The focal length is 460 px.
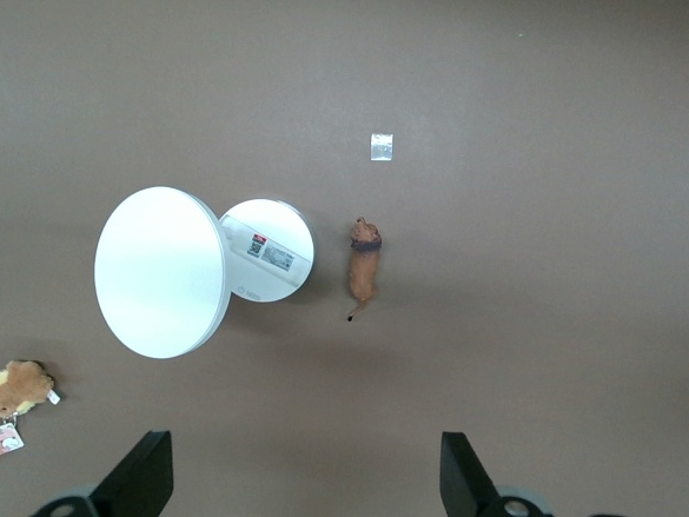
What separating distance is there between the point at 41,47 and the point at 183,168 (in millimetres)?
207

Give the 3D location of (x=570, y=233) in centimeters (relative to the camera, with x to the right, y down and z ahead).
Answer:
(26.7, -2.9, 54.1)

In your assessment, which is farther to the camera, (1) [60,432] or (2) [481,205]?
(1) [60,432]

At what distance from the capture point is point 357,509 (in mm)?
596

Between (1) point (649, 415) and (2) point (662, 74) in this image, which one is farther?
(1) point (649, 415)

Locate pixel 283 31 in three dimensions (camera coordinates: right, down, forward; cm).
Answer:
(-6.8, -25.3, 51.2)

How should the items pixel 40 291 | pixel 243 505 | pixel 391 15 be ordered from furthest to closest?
pixel 243 505, pixel 40 291, pixel 391 15

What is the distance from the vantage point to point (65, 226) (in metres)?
0.545

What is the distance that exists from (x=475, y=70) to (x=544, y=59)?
0.254 ft

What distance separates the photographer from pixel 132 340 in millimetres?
312

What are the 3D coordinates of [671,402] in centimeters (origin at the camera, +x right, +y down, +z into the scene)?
(41.1, 18.1, 57.0)

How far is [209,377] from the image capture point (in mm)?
572

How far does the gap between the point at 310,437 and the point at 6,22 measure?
0.605 m

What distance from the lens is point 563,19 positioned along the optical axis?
50.7cm

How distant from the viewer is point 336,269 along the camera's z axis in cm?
55.0

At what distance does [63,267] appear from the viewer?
55.2cm

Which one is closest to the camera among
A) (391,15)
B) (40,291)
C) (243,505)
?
(391,15)

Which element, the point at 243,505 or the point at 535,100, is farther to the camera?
the point at 243,505

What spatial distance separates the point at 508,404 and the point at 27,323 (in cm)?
61.5

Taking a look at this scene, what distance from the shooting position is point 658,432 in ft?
1.890

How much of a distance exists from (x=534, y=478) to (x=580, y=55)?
0.517m

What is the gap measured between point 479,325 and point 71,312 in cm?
50.8

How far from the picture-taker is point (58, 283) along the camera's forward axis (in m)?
0.555
